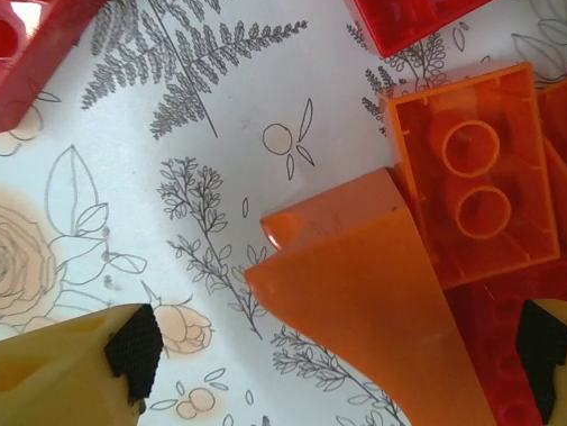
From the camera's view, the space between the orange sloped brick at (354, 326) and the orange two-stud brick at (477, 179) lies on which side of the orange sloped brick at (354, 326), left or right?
right
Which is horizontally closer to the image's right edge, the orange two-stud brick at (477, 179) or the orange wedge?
the orange two-stud brick
